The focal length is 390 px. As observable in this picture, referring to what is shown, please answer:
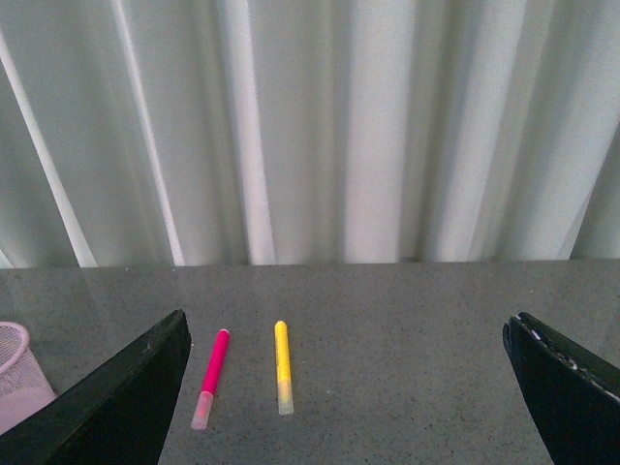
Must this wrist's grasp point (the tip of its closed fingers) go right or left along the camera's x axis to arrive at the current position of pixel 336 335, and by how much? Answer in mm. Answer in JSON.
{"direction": "right", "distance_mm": 26}

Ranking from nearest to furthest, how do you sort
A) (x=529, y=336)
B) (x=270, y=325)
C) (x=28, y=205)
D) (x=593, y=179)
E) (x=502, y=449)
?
(x=529, y=336) < (x=502, y=449) < (x=270, y=325) < (x=593, y=179) < (x=28, y=205)

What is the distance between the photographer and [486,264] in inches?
25.25

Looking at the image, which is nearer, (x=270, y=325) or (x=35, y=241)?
(x=270, y=325)

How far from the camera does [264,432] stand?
385mm

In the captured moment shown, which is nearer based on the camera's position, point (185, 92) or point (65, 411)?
point (65, 411)

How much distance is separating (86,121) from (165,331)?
1.897 feet

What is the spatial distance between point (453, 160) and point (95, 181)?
0.548 m

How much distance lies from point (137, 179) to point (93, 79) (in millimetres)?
158

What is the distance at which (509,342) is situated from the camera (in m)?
0.099

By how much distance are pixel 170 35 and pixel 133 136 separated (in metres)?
0.169

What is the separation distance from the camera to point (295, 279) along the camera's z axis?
2.019 feet

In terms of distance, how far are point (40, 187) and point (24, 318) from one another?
0.713ft

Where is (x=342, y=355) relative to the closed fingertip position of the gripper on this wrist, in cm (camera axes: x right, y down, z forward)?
(3.1, 12.2, 37.2)

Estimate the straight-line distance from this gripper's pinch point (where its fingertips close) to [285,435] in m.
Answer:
0.333

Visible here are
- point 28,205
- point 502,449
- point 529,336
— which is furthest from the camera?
point 28,205

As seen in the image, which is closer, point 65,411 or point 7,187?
point 65,411

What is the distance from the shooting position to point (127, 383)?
0.072m

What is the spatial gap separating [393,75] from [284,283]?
13.24 inches

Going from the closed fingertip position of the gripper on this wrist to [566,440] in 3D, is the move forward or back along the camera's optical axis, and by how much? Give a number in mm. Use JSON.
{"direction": "back", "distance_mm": 22}

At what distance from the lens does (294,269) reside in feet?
2.093

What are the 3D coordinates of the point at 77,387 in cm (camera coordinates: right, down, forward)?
(-4.3, 2.8, 7.0)

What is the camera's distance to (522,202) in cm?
64.3

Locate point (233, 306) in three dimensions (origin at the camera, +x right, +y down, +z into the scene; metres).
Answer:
(-0.111, 0.100, 0.558)

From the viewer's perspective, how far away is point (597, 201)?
0.617m

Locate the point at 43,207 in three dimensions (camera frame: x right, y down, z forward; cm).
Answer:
(-45.2, -5.0, 64.6)

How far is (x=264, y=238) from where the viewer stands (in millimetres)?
631
